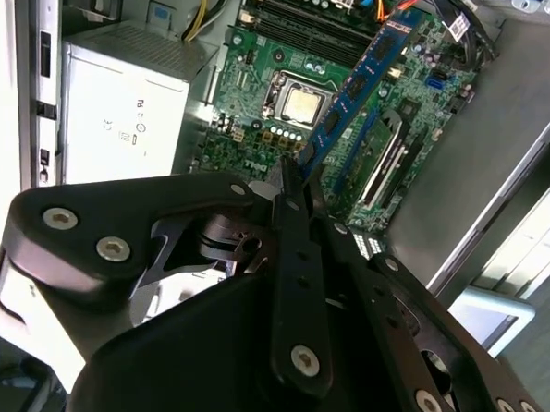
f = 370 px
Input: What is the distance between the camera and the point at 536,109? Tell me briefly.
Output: It's about 11.1 inches away.
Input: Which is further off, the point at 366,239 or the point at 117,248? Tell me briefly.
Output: Farther: the point at 366,239
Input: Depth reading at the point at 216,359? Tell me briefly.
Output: Roughly 2.6 inches from the viewpoint.
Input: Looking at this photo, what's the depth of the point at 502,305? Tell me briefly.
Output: Maybe 20.8 inches.
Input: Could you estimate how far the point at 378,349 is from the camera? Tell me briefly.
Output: Estimated at 3.0 inches.
